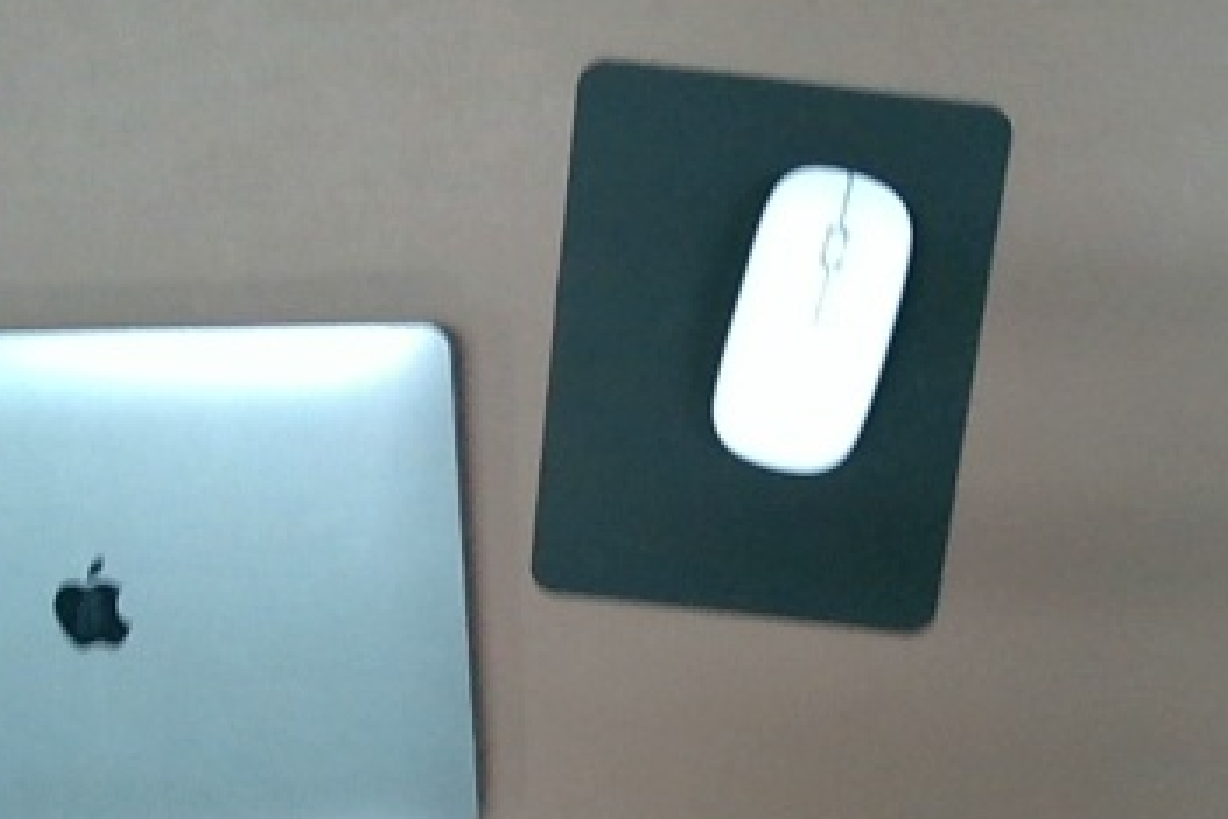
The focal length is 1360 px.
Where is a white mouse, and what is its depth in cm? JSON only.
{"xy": [830, 257], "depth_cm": 49.9}
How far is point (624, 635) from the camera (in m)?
0.554
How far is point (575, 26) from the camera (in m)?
0.504
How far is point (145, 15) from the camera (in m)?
0.504
